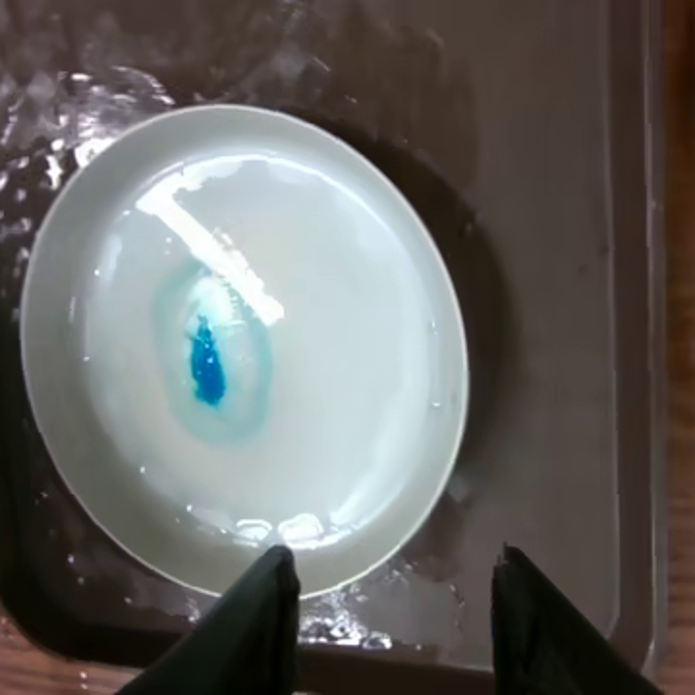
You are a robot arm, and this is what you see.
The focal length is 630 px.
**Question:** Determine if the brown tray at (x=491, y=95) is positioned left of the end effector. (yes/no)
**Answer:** no

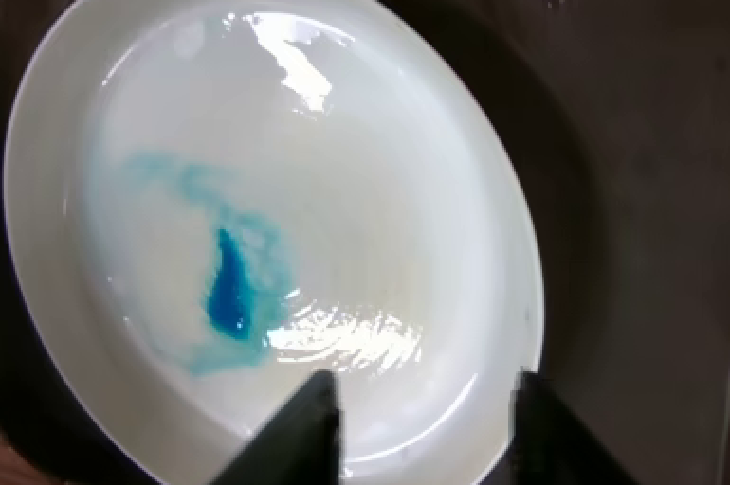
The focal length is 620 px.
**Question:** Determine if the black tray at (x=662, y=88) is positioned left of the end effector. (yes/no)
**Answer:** no

